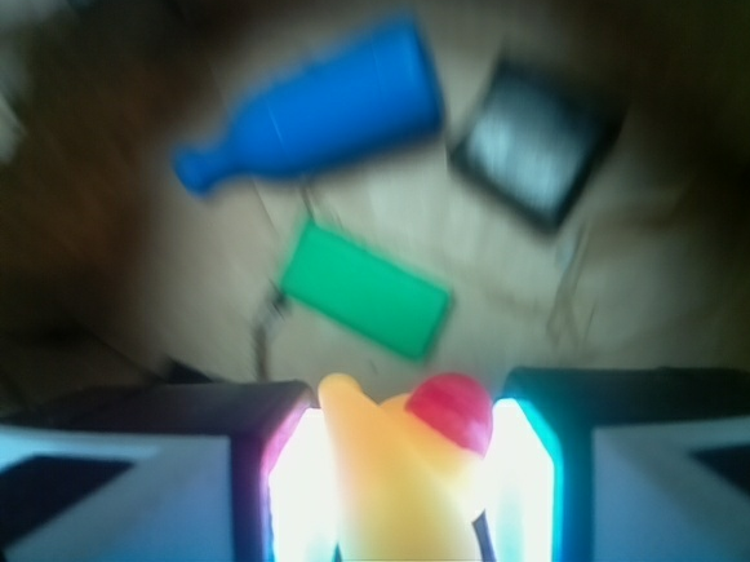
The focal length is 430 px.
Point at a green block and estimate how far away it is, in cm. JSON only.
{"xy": [377, 297], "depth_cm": 15.7}
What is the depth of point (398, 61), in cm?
13.3
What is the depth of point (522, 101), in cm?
13.9
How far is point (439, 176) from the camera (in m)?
0.17
